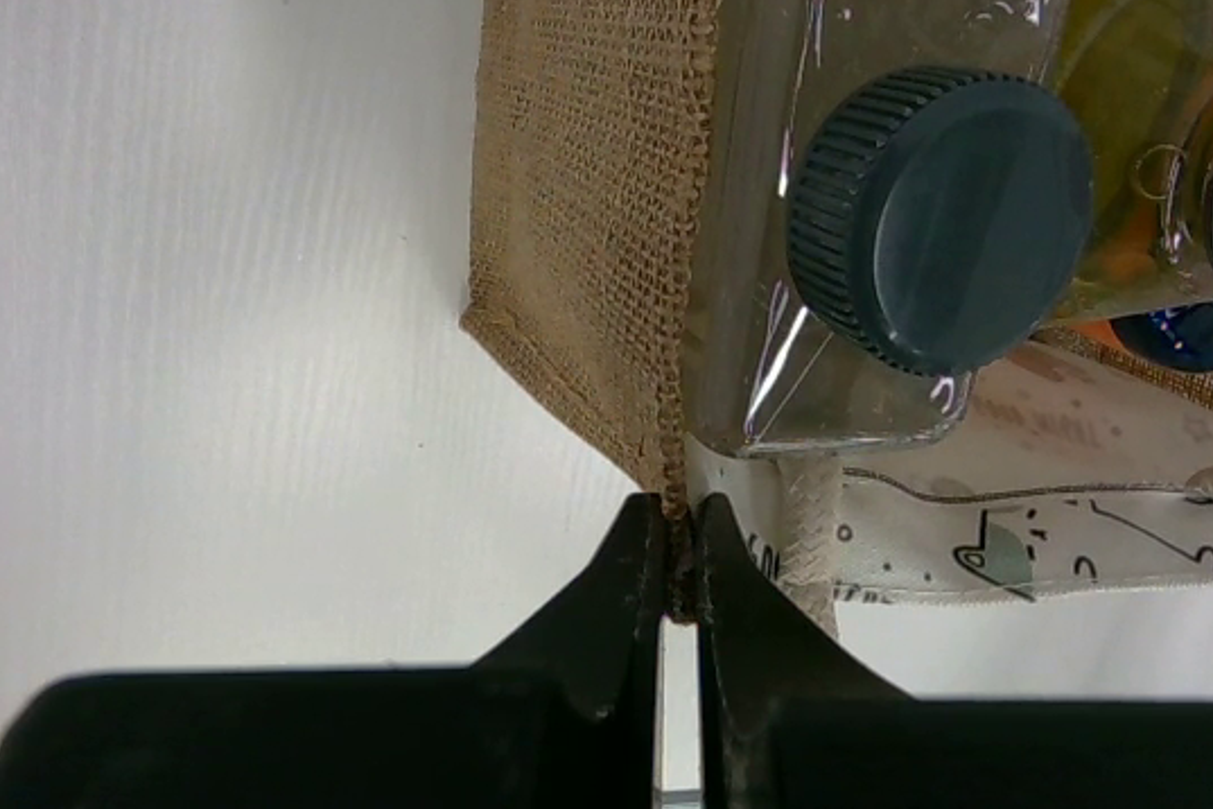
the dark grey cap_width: 36 mm.
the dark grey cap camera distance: 96 mm.
